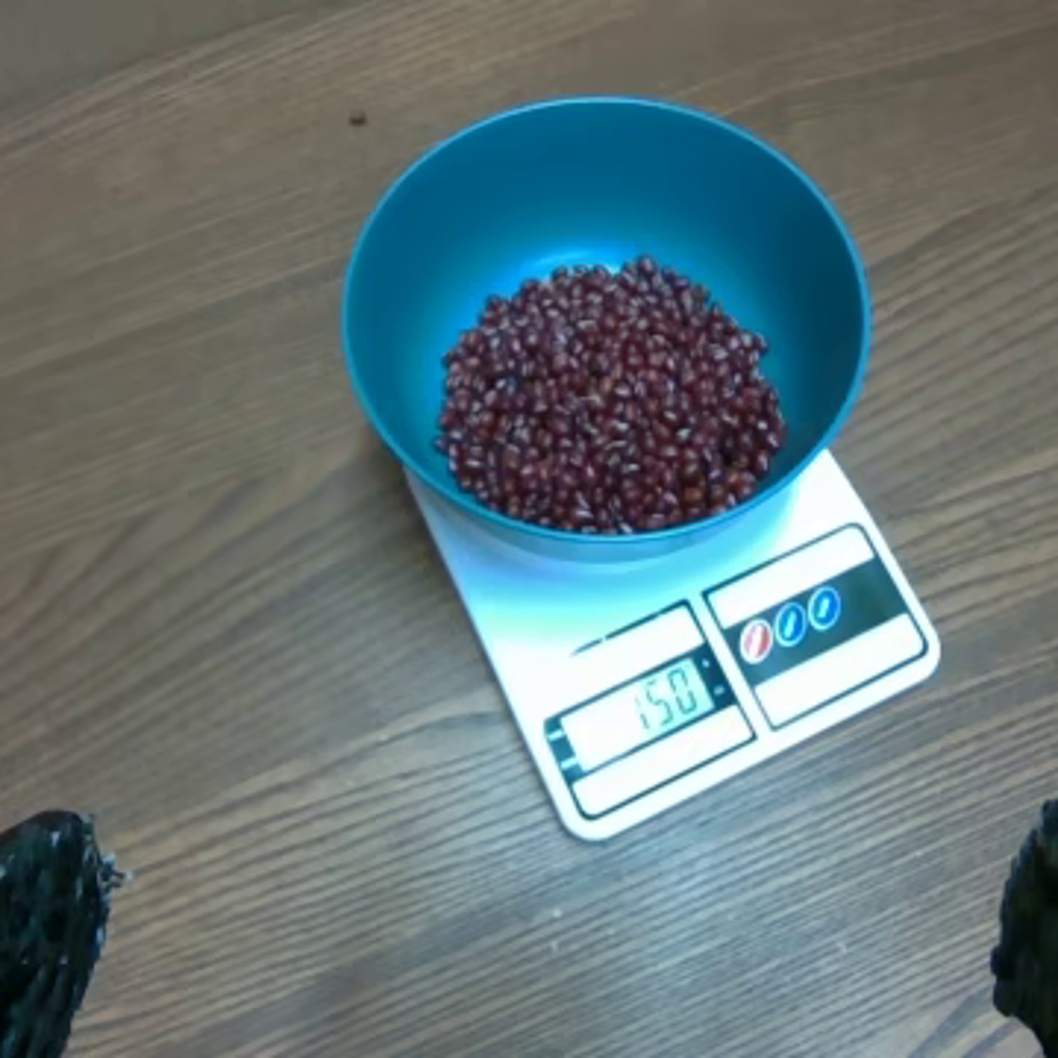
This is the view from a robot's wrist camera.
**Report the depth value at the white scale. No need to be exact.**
About 34 cm.

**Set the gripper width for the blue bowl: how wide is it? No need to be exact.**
About 17 cm.

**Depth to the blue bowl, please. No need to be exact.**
About 36 cm.

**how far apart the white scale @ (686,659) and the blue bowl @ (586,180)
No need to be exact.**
About 18 cm.

